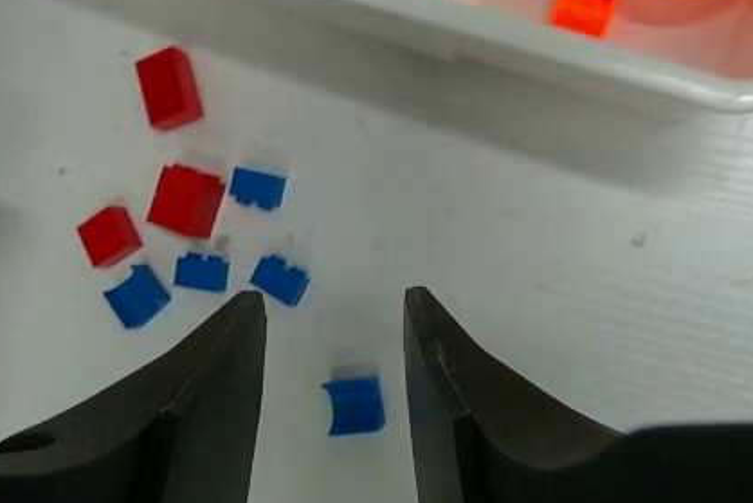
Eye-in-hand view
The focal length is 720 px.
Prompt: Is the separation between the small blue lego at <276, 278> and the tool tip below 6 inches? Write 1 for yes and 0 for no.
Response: 1

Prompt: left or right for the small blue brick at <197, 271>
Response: The answer is left.

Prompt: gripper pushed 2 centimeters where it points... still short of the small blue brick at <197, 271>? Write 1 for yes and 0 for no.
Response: 1

